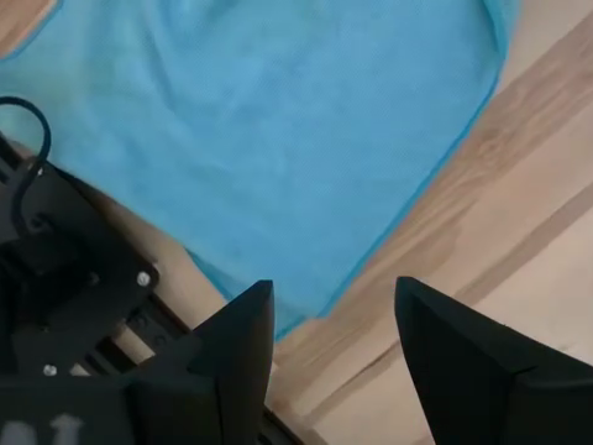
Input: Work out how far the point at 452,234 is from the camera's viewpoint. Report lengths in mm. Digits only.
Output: 291
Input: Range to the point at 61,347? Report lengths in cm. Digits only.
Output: 29.2
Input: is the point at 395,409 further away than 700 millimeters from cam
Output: no
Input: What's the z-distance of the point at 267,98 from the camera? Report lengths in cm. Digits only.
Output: 28.0
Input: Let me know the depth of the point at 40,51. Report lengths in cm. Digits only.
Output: 28.5
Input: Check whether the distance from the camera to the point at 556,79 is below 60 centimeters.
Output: yes
